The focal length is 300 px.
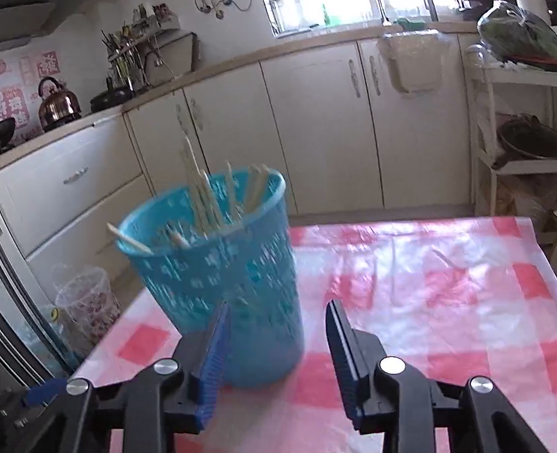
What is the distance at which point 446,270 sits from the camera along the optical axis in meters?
0.30

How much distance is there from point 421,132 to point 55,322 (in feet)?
4.58

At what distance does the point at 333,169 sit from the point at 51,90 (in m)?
1.48

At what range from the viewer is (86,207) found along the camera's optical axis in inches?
43.80

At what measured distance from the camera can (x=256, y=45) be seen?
146.8 centimetres

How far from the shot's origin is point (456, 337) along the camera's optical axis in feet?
0.73

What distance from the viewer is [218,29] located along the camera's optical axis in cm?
146.6

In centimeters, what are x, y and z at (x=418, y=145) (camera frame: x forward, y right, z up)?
(101.2, 51.9, 30.4)

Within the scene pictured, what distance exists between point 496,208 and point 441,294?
30.29 inches

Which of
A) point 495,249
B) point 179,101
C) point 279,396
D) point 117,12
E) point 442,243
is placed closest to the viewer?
point 279,396

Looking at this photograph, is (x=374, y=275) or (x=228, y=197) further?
(x=374, y=275)

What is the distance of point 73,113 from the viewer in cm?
119.3

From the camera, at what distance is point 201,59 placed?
157.4 centimetres

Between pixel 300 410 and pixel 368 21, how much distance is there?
1681 millimetres

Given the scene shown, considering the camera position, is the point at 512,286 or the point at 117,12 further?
the point at 117,12

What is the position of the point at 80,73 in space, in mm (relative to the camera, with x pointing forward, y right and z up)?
(1497, -1306, 1027)

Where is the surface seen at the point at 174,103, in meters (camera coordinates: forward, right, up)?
(1.213, -0.462, 0.549)

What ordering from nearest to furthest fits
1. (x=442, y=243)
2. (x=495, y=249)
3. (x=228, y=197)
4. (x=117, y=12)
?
1. (x=228, y=197)
2. (x=495, y=249)
3. (x=442, y=243)
4. (x=117, y=12)

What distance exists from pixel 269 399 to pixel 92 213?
122.9 cm

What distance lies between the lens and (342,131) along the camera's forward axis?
108.4 centimetres

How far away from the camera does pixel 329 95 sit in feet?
3.37

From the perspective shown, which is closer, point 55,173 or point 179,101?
point 55,173

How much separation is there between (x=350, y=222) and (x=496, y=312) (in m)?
1.05
